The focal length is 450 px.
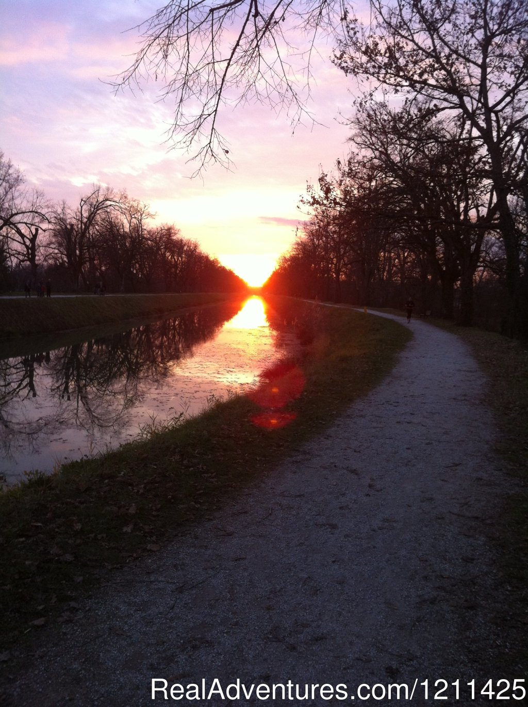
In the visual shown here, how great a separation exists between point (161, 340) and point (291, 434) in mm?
22871

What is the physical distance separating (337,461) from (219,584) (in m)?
3.33

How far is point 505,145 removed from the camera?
50.4 feet

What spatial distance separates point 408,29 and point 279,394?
308 inches

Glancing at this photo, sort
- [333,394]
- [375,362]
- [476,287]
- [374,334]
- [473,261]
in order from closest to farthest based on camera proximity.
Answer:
[333,394], [375,362], [374,334], [473,261], [476,287]

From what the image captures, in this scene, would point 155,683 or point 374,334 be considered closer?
point 155,683

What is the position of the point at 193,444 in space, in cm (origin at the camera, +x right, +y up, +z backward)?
(-117, -149, -745)

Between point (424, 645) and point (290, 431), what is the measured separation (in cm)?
524

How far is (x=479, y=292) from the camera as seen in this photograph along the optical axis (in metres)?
45.9

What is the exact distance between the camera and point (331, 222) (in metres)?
12.8

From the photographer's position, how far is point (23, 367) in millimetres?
19453

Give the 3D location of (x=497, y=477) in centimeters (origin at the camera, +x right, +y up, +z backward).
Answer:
(313, -167, -606)

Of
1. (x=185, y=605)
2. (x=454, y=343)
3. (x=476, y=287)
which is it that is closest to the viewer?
(x=185, y=605)

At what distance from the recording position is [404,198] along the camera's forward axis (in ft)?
41.8

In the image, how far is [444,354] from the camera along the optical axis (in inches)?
637

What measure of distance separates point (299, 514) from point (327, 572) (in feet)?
3.96

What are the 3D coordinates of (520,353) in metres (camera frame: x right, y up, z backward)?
(8.96, 0.01, -15.76)

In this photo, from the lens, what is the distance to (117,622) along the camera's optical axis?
11.6 ft

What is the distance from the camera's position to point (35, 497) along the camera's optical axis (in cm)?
547

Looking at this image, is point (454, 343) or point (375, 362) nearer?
point (375, 362)

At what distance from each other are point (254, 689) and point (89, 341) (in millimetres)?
27462

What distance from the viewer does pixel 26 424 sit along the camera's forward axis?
37.9 feet
